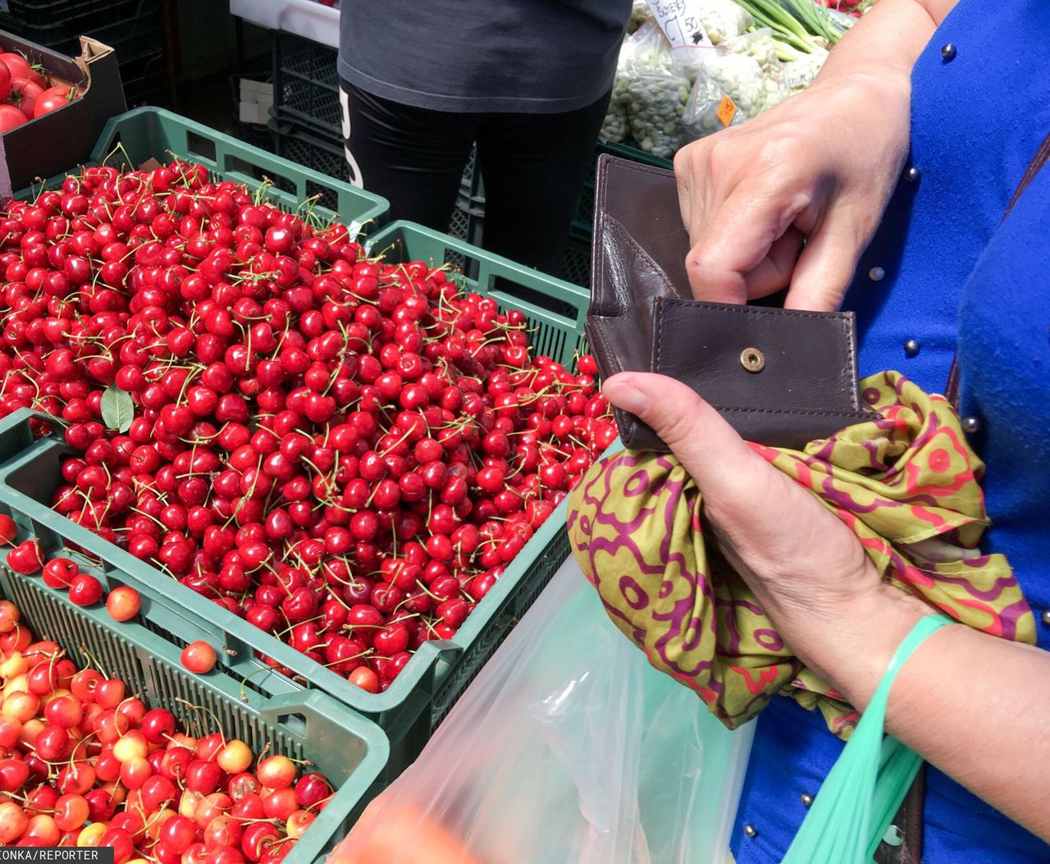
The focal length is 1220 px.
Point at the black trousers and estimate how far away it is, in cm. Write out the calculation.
Location: (504, 161)
Endpoints: (347, 138), (577, 192)
Span in the image = sqrt((577 - 347)**2 + (192 - 138)**2) = 236 px
Physical span ~ 30.6 cm
Distance from the camera = focal length * physical span / span in the image = 1220 * 30.6 / 236 = 158.2 cm
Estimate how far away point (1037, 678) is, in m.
0.84
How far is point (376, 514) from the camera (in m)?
1.27
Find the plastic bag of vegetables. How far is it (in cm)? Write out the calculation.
Location: (655, 93)
Endpoints: (645, 23), (664, 157)
Span in the image = sqrt((664 - 645)**2 + (157 - 23)**2) = 135 px
Physical span ~ 22.2 cm
Distance from the camera = focal length * physical span / span in the image = 1220 * 22.2 / 135 = 200.6 cm
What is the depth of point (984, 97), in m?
0.93
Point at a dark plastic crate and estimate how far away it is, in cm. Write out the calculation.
Location: (307, 85)
Endpoints: (282, 30), (329, 139)
Span in the image = sqrt((329 - 282)**2 + (139 - 30)**2) = 119 px
Physical span ~ 19.9 cm
Distance from the camera = focal length * physical span / span in the image = 1220 * 19.9 / 119 = 204.0 cm
